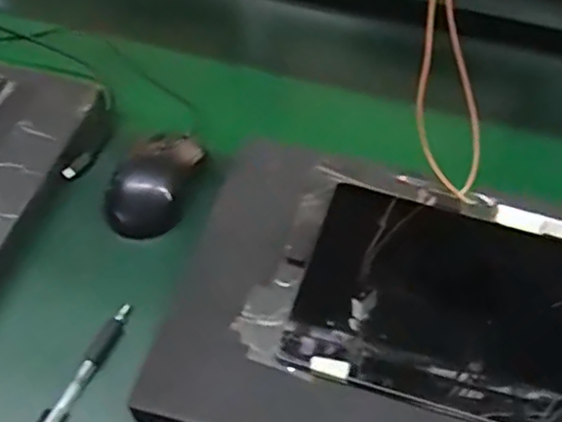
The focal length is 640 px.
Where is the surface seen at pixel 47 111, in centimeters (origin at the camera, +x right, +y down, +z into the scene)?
(-20.1, -8.6, 56.6)

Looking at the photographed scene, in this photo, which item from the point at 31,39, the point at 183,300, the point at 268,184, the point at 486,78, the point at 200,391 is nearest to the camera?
the point at 200,391

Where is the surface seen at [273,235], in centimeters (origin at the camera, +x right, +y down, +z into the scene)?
(-0.6, 1.9, 49.5)

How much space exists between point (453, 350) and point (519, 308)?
0.336 ft

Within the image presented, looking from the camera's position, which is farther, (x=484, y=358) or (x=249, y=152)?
(x=484, y=358)

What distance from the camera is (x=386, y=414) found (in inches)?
17.37

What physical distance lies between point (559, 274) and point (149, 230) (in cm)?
53.1

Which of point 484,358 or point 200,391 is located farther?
point 484,358

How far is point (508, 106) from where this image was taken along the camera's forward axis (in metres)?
0.798

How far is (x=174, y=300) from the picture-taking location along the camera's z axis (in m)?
0.474

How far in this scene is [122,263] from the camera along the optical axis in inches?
20.59

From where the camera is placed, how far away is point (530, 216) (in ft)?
1.684

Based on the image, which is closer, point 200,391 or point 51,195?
point 200,391

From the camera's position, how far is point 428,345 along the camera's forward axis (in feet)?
2.784

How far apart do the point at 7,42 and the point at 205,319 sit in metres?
0.416

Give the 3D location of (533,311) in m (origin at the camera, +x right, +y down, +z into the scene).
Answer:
(0.330, 0.131, 0.816)

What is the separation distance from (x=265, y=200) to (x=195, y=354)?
0.464 feet

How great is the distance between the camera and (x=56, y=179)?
54.5cm

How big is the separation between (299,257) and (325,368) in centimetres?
9.4

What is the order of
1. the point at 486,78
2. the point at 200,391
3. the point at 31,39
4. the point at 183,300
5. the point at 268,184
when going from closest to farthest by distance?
1. the point at 200,391
2. the point at 183,300
3. the point at 268,184
4. the point at 31,39
5. the point at 486,78

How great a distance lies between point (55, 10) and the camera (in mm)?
895

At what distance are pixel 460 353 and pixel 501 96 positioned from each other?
33.5 cm

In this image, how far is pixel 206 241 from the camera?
1.645ft
